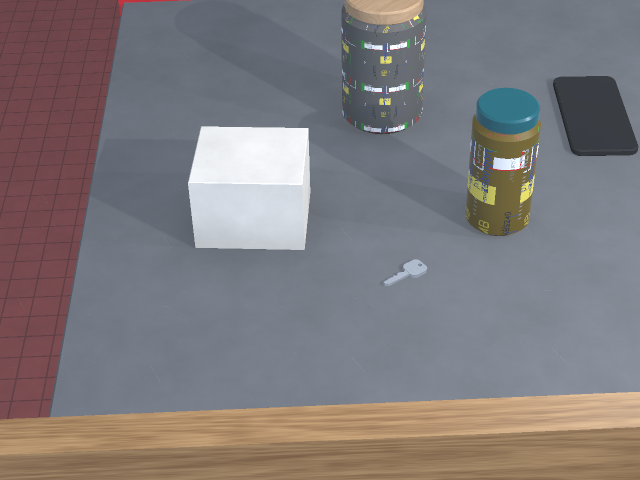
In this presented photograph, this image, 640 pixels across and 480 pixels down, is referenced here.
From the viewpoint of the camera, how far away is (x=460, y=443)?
1.652 feet

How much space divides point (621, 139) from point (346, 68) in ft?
0.967

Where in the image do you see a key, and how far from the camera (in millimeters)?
(409, 270), 1081 millimeters

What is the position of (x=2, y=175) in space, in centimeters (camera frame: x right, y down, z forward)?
(-74.1, -15.0, 275.0)

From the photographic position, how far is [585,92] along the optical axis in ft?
4.238

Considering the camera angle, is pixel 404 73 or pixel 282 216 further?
pixel 404 73

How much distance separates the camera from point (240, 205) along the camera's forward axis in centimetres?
108.0

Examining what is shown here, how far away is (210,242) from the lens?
1.110 metres

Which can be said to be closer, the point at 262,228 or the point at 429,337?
the point at 429,337

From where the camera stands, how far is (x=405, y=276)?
107.7cm

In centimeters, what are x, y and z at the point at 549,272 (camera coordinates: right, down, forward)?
(21.0, 3.0, 108.0)

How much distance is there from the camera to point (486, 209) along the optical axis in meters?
1.098

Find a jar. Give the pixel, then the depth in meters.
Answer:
(502,161), 1.057 meters

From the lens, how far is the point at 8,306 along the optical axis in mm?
2407

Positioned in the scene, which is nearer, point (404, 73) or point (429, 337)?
point (429, 337)

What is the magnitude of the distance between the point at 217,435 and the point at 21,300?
2.001m

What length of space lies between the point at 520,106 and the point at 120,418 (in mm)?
632

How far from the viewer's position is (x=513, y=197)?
3.559ft

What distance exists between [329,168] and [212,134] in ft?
0.473
